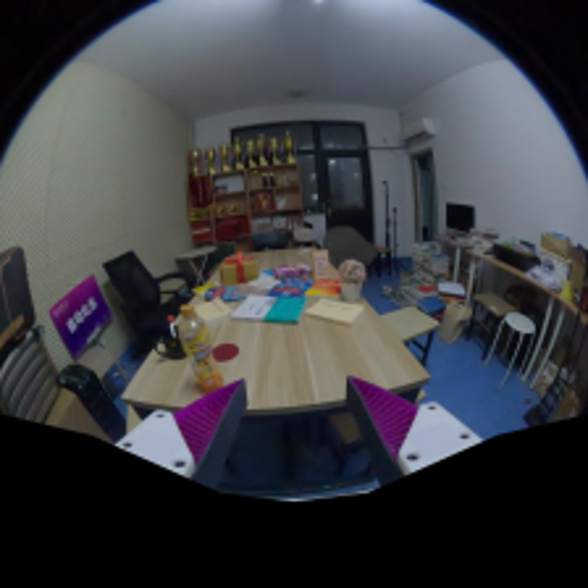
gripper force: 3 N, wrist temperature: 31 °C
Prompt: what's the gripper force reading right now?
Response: the gripper force is 3 N.

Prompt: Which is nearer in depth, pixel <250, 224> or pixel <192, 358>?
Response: pixel <192, 358>

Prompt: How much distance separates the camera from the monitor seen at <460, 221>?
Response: 2.20 m

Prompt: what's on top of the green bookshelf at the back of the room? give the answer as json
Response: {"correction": "the bookshelf is brown wood, not green", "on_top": "a row of gold trophies"}

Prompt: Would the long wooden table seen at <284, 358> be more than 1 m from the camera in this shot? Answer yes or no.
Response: no

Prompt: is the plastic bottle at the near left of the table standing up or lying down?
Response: it's standing upright.

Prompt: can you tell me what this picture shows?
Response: it's a fisheye view from a gripper with purple ridged pads, looking over a cluttered wooden table in a messy room with shelves, chairs and a desk along the right wall.

